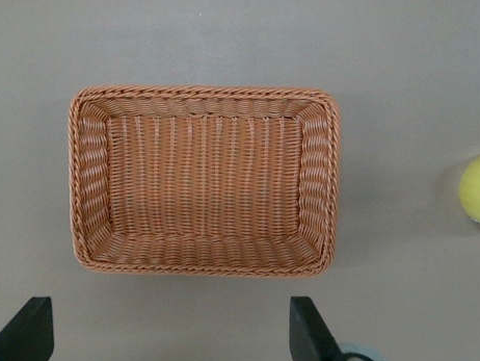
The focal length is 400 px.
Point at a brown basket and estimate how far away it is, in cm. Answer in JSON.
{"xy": [195, 179], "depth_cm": 57.7}
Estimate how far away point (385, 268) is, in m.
0.584
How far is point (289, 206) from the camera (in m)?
0.576
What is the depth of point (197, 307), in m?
0.598
